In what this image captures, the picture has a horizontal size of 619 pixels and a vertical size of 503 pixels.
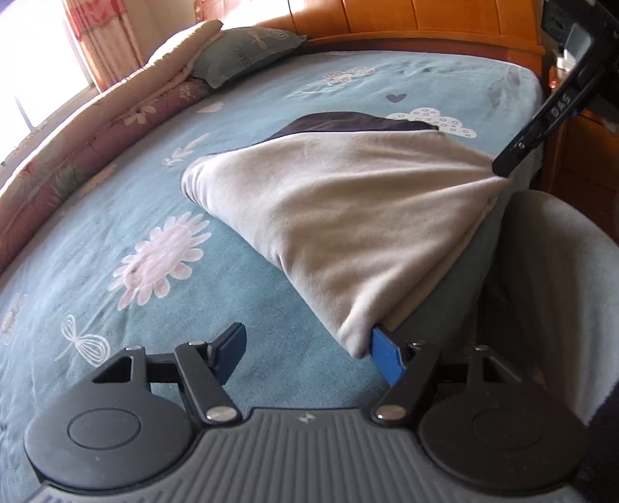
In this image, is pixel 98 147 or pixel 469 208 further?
pixel 98 147

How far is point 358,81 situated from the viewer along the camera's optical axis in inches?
21.11

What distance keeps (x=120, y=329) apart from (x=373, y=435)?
0.277 meters

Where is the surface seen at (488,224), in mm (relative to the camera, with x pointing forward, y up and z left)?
(201, 29, -148)

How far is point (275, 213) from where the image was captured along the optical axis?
197 millimetres

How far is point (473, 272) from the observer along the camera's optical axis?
0.183m

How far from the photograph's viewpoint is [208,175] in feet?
0.867

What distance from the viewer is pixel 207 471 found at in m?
0.044

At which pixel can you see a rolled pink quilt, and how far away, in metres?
(77,154), 0.682 metres

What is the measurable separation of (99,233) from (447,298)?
51.7cm

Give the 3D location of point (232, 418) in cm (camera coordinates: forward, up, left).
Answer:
(6.0, -3.8, 1.8)

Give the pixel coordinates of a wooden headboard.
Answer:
(425, 19)

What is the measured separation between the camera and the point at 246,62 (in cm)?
82.1

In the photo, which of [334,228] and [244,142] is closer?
[334,228]

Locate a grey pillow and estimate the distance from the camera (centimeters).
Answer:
(247,53), 81.6 centimeters

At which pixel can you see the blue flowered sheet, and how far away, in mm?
(115,231), 387 mm

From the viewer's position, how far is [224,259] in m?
0.267

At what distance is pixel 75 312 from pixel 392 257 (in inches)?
14.81

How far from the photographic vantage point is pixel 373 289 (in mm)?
146

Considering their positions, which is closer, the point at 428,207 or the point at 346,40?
the point at 428,207

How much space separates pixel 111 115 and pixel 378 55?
2.914 feet
